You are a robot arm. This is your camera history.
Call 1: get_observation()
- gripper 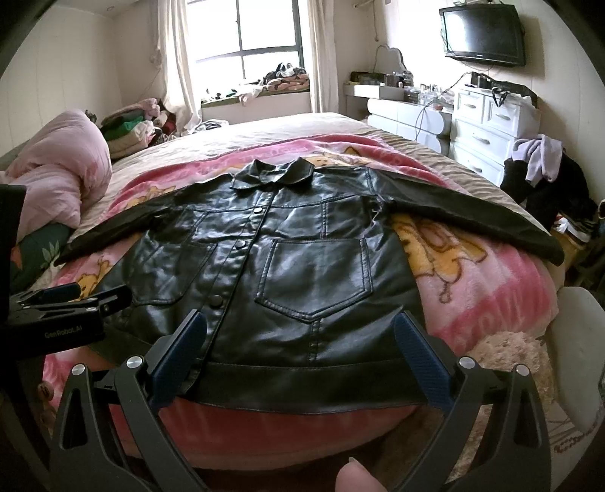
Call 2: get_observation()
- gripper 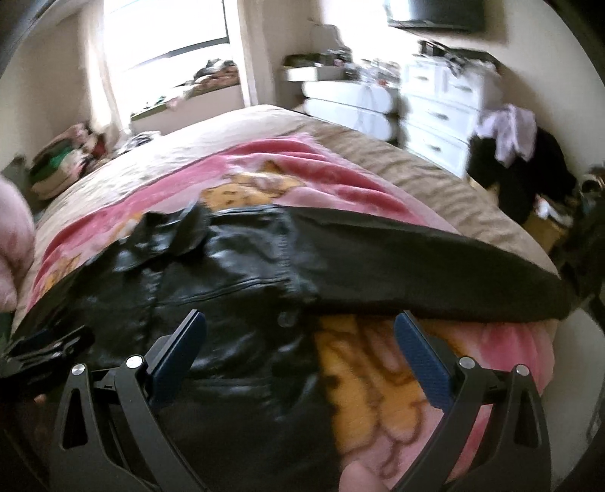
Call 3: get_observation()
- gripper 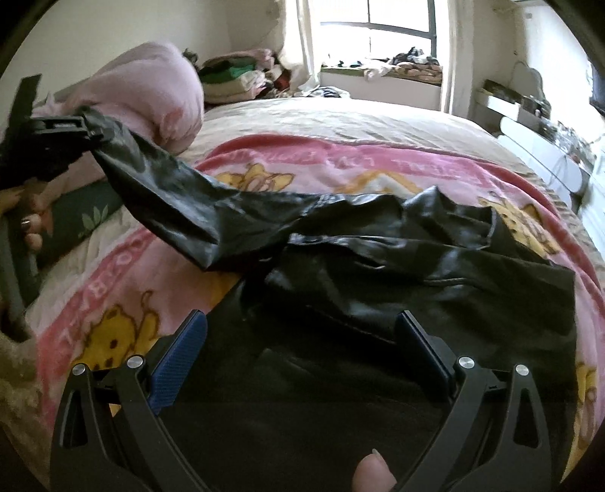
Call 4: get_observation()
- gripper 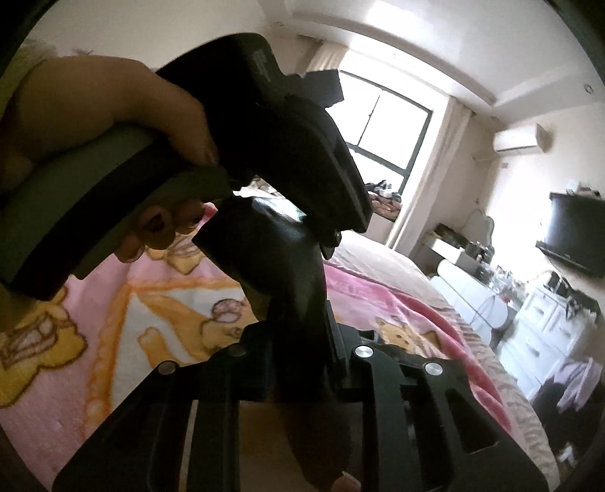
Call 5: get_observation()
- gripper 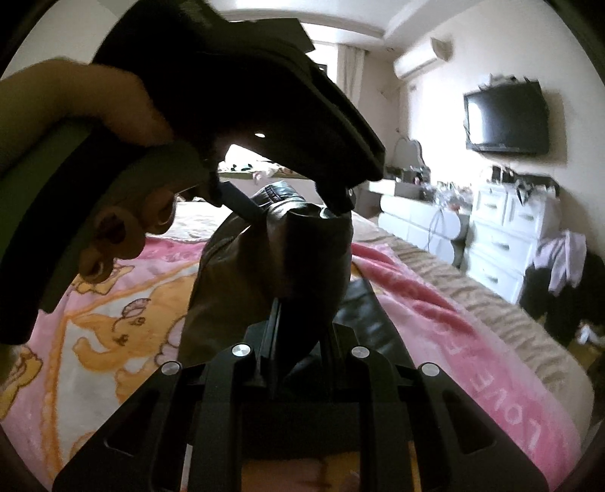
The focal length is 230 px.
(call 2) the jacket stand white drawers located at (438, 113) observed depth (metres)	0.91
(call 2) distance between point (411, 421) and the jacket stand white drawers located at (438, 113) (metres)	1.31
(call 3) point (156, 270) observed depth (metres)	0.28
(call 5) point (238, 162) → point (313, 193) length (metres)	1.08
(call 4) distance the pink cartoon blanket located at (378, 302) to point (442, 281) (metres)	1.76
